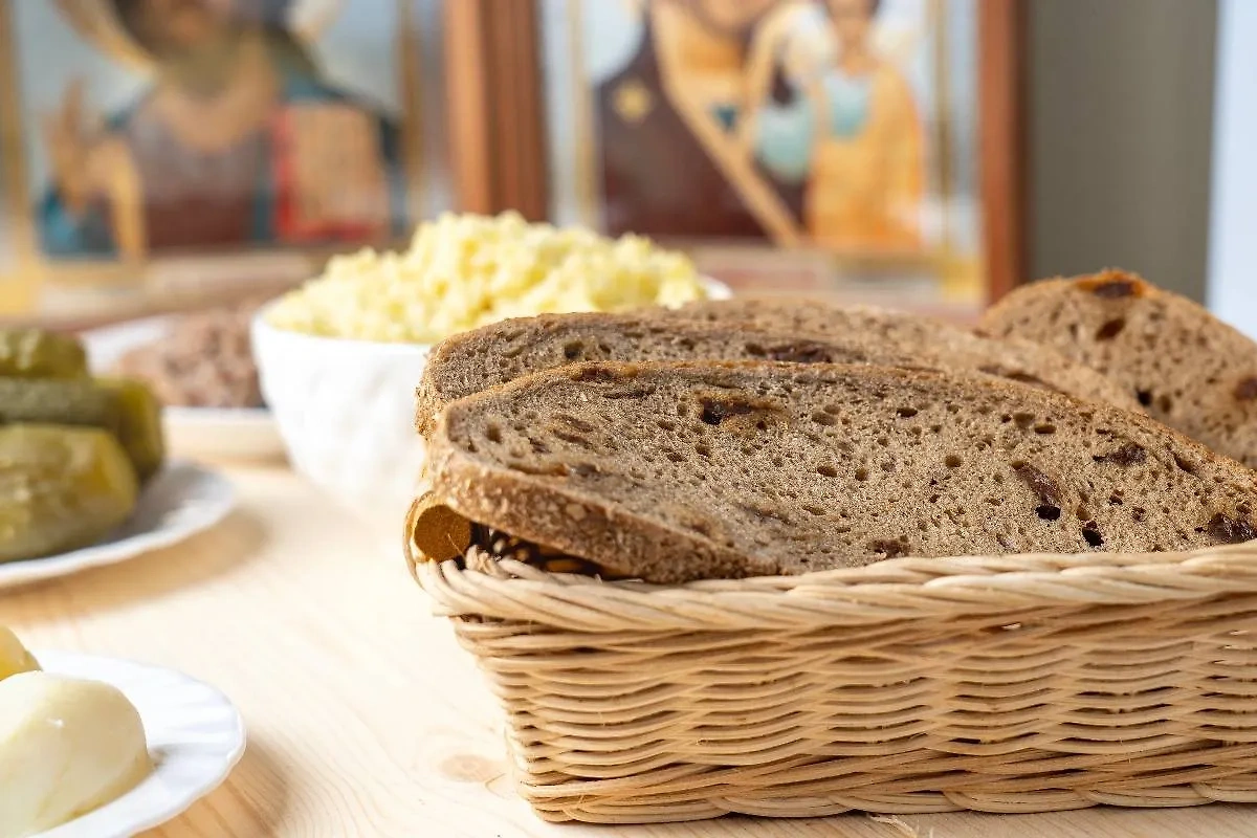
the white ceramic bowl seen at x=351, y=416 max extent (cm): 12.0
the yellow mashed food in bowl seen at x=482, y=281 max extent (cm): 10.9
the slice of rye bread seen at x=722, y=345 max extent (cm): 16.0
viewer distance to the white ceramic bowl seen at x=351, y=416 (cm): 50.7
